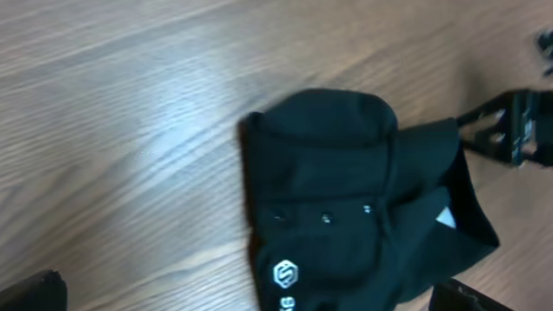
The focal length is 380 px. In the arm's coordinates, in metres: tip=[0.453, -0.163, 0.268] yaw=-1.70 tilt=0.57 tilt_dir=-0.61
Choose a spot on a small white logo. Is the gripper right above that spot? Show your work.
Small white logo: at (287, 269)
Going straight down, the gripper lands at: (164, 205)
Offset right in the image ≈ 0.108 m
Offset up in the image ≈ -0.058 m
Image right, in the arm's axes = (cos(yaw), sin(yaw)) = (cos(-1.70), sin(-1.70)) = (-0.129, -0.992)
Image up, in the arm's axes = (-sin(yaw), cos(yaw)) = (0.992, -0.129)
Move = offset right * image right + offset up * image up = 0.108 * (-0.129, -0.992) + (-0.058) * (0.992, -0.129) = (-0.071, -0.100) m
Target = tip + move = (0.453, -0.163) + (-0.071, -0.100) = (0.382, -0.263) m
Distance to move = sqrt((-0.071)^2 + (-0.100)^2) = 0.123 m
Lined up (within 0.02 m)? 0.123 >= 0.02, so no
